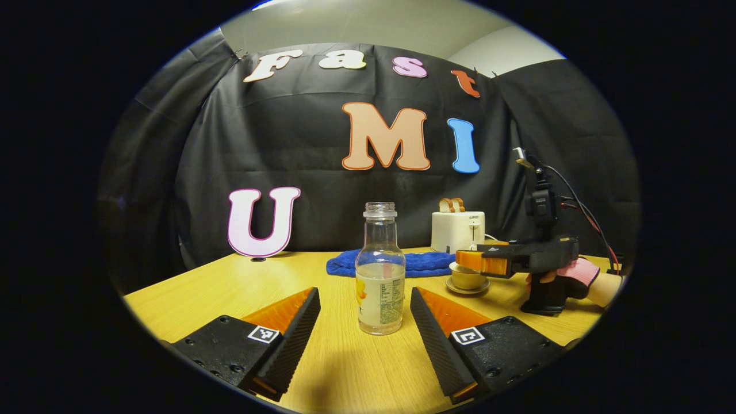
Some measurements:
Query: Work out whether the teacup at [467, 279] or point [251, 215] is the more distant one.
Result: point [251, 215]
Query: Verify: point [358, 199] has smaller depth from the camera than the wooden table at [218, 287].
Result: no
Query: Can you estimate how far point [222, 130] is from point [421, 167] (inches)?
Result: 35.3 inches
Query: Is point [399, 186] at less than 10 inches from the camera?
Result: no
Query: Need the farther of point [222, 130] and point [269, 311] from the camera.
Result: point [222, 130]
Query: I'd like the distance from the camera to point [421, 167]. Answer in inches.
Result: 26.6 inches
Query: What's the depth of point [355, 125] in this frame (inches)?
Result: 25.4 inches
